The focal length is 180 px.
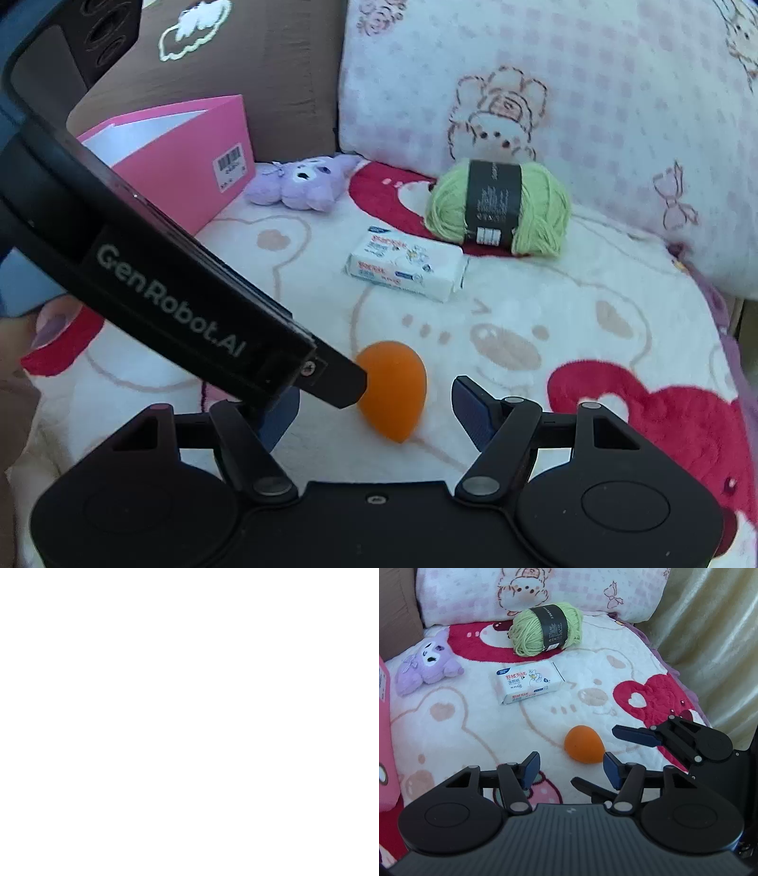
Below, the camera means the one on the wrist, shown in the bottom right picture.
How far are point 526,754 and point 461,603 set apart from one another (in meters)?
0.266

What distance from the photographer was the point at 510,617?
0.282 m

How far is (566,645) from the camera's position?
26.9 centimetres

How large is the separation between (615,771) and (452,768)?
0.554ft

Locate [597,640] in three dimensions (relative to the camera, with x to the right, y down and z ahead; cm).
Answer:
(5.5, -14.3, 32.3)

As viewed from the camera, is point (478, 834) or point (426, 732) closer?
point (478, 834)

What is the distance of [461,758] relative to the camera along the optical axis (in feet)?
0.547

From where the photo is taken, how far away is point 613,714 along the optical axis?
251mm

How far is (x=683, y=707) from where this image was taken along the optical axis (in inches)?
11.77

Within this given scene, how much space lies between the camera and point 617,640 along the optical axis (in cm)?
34.2

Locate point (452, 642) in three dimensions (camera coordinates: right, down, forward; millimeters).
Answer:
(-195, -119, 229)

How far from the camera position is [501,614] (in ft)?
0.884

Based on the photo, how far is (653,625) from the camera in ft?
1.962

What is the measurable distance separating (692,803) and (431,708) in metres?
0.264

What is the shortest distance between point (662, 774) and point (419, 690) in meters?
0.285

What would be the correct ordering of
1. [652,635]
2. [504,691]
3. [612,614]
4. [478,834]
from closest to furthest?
[478,834] → [504,691] → [612,614] → [652,635]

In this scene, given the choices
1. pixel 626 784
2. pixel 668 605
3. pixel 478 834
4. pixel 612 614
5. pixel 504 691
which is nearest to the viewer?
pixel 478 834

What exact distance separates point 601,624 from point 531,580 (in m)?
0.185

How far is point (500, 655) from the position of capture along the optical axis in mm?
244

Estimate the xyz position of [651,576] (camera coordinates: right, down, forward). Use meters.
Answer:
(0.220, -0.368, 0.328)

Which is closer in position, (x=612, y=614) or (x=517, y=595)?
(x=517, y=595)

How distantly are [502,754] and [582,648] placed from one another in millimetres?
220

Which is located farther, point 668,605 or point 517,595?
point 668,605
